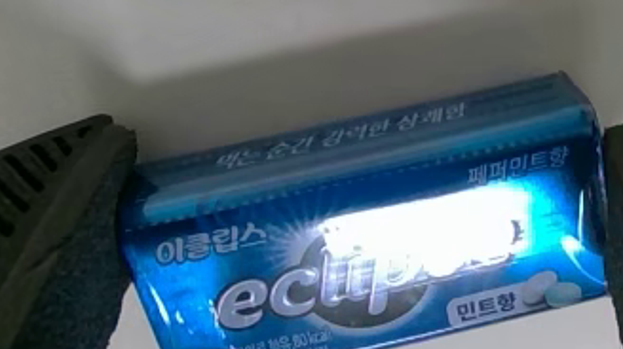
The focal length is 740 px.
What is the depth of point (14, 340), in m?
0.079
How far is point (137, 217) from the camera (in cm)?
11.1
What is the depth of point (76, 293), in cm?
9.7
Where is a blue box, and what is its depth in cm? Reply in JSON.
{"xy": [356, 236], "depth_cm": 11.5}
